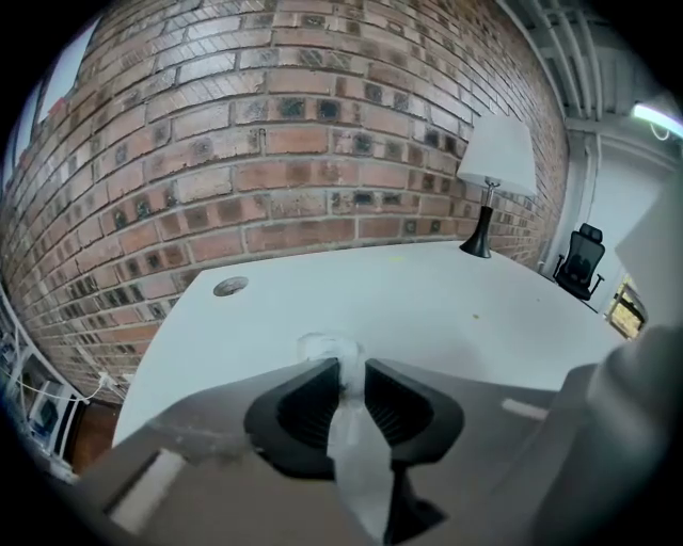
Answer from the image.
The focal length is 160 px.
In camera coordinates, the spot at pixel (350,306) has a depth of 0.197 m.
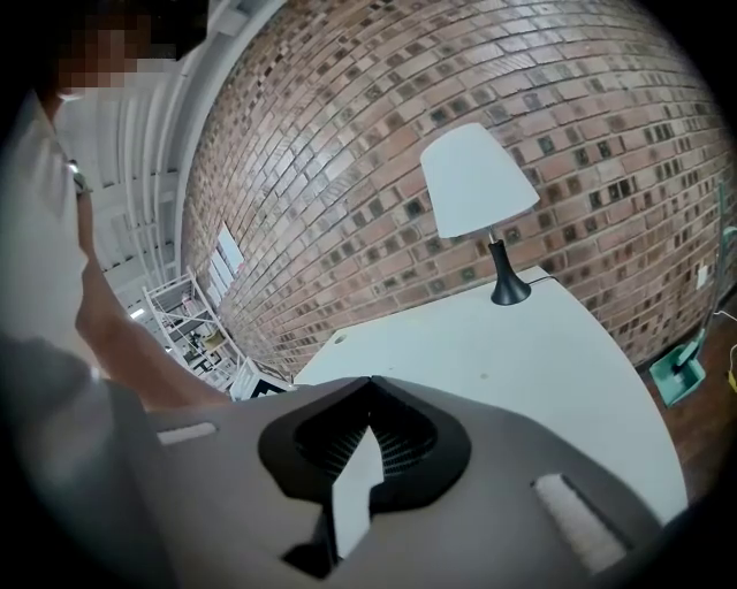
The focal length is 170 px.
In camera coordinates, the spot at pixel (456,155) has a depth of 0.228 m.
